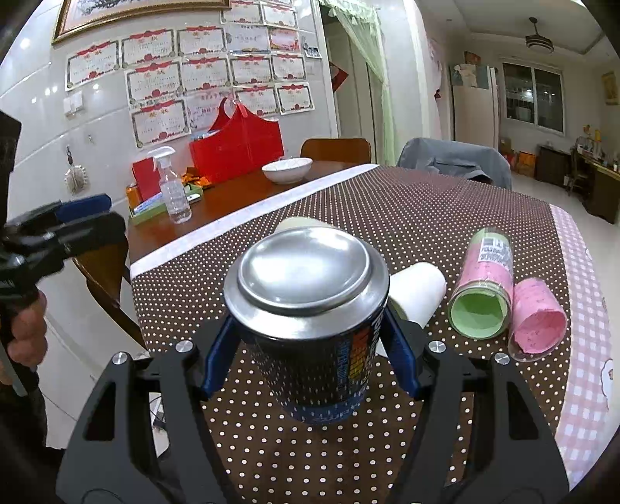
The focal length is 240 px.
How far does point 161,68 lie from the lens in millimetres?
725

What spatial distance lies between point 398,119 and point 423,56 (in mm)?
774

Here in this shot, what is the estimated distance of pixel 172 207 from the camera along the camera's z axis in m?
0.574

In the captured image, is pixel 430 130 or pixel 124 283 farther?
pixel 430 130

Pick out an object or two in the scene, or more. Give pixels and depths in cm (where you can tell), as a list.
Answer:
- green-lined tube [483, 287]: 16.7 cm
- dotted tablecloth [426, 217]: 42.2 cm
- pink cup [537, 320]
- dark printed cup [310, 341]: 6.5 cm
- white cup [417, 297]: 18.1 cm

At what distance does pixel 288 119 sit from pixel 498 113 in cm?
324.5

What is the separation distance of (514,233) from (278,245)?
0.454 metres

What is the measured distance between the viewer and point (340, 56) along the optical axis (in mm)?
1959

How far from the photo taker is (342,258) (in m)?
0.084

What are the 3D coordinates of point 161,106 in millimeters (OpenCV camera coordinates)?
(-680, -605, 804)

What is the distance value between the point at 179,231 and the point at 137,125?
68.9 cm

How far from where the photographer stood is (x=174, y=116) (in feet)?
2.848

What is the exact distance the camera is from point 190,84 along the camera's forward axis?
0.860m

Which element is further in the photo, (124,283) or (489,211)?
(124,283)

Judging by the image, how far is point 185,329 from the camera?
0.249 meters

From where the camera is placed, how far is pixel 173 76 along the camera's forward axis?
784 millimetres

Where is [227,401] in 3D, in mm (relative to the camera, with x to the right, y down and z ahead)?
(-75, 145, 168)

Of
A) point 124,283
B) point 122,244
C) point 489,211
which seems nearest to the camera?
point 489,211
